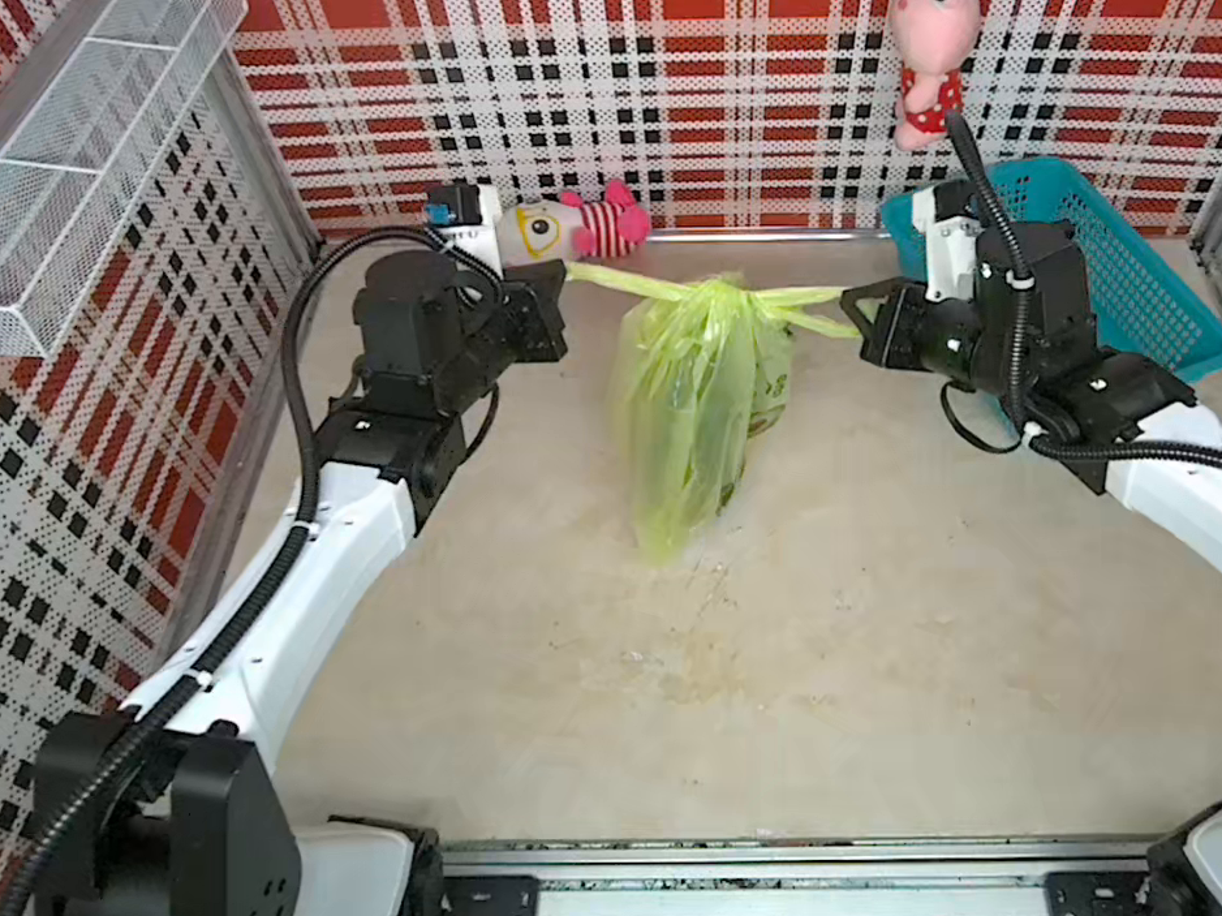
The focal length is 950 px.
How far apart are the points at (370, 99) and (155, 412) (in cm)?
41.5
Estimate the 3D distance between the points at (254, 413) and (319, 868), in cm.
70.1
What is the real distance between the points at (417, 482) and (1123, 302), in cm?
85.1
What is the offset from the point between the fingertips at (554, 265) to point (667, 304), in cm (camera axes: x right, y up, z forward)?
9.6, -3.3, 0.6
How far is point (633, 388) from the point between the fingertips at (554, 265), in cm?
12.9
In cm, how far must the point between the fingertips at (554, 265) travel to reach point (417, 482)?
27.0
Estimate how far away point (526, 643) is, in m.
0.902
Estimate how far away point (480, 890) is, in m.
0.760
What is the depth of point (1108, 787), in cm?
82.8
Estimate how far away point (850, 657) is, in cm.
90.0
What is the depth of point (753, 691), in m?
0.875
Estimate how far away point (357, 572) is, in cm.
53.8
